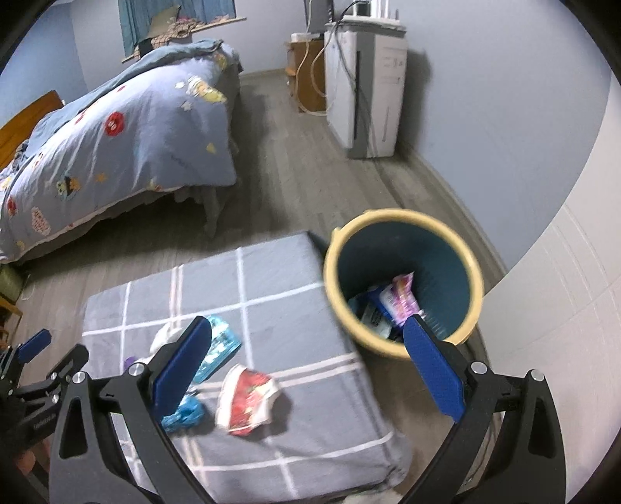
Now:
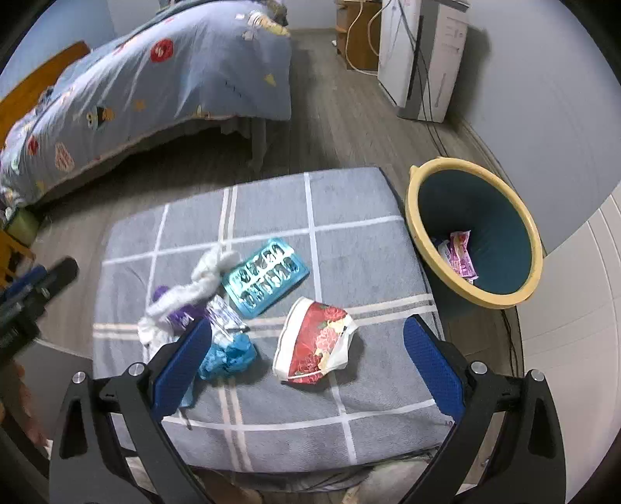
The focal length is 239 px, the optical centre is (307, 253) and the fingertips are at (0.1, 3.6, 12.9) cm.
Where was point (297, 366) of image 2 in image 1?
[234, 422]
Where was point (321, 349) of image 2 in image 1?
[250, 408]
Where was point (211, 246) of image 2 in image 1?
[165, 322]
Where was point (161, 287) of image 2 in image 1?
[129, 357]
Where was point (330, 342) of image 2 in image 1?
[257, 403]
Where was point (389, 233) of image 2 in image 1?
[311, 301]
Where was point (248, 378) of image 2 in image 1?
[203, 429]
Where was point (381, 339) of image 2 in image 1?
[306, 397]
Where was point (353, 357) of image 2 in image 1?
[281, 413]
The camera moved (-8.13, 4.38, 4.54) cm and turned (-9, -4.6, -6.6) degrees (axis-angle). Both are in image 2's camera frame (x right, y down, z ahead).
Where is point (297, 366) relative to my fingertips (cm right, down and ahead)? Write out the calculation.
In image 1: (234, 422)
Lens distortion: too large to triangulate
Estimated depth ~ 22.0 cm
Right of the camera ~ -0.9 cm
Down from the camera ~ 11.3 cm
From the fingertips = (right, down, depth) - fingertips = (-0.9, 11.3, 22.0) - (0.1, 3.6, 12.9) = (-1.0, 7.7, 9.1) cm
Would the fingertips close on that exact spot? no
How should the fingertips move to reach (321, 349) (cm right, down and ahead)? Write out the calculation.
In image 1: (250, 408)
Lens distortion: too large to triangulate
Estimated depth ~ 22.6 cm
Right of the camera ~ 1.4 cm
Down from the camera ~ 9.6 cm
From the fingertips = (right, down, depth) - fingertips = (1.4, 9.6, 22.6) - (0.1, 3.6, 12.9) = (1.3, 6.0, 9.7) cm
Would the fingertips close on that exact spot? no
